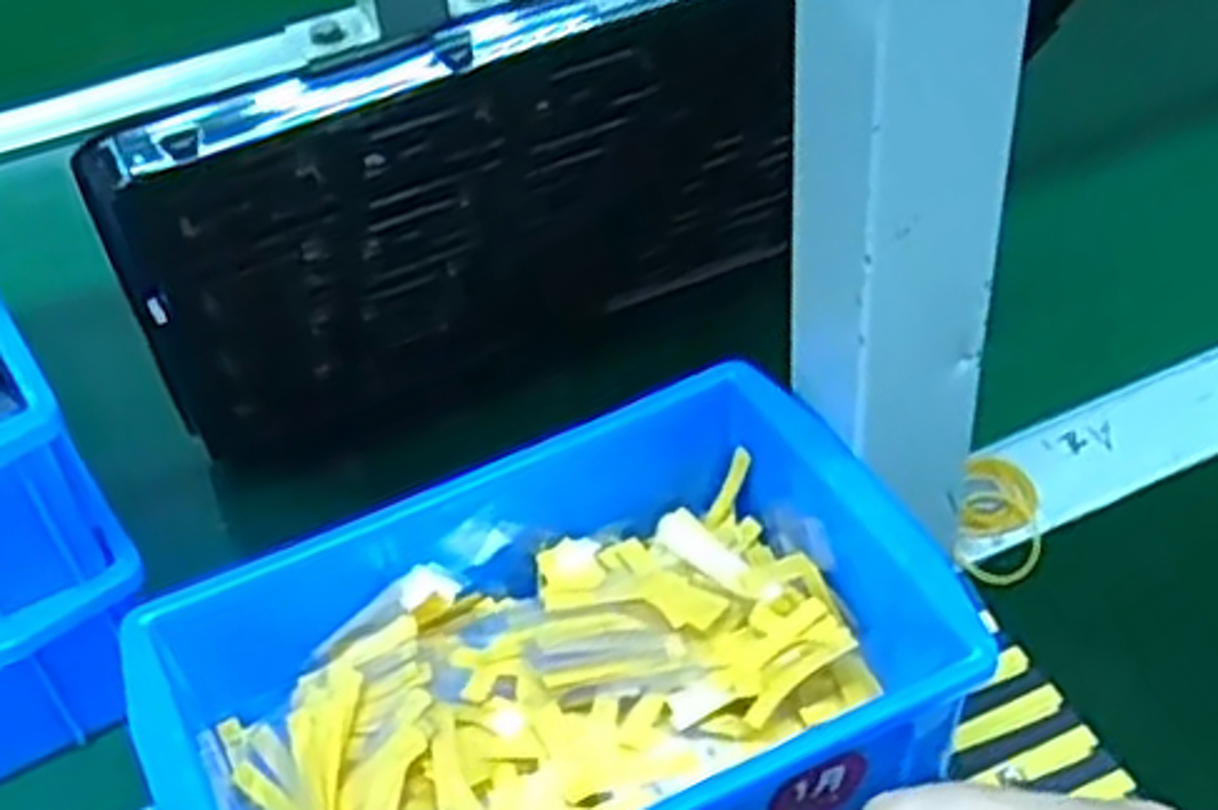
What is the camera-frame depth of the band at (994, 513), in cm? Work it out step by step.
Opposite edges: (998, 455), (997, 588)
Physical size across the line of sight ≈ 4.3 cm
Apparent size = √((998 - 997)² + (588 - 455)²) = 133 px
Focal length ≈ 1430 px
Distance from the camera = focal length · physical size / apparent size = 1430 · 4.3 / 133 = 46.2 cm
